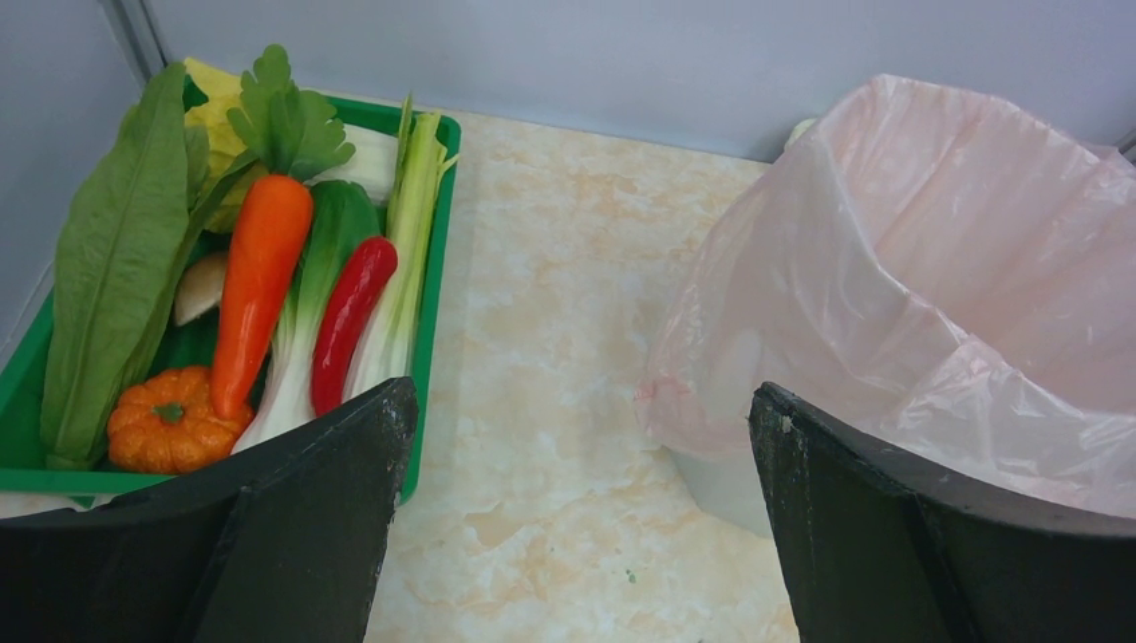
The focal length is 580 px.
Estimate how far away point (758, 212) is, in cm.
30.3
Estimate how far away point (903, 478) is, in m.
0.085
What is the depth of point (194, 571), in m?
0.066
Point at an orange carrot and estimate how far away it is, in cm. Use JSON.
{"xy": [273, 220], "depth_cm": 39.3}
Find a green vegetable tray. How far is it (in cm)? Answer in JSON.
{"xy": [186, 342], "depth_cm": 41.6}
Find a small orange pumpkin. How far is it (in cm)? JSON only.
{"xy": [168, 434], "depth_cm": 34.4}
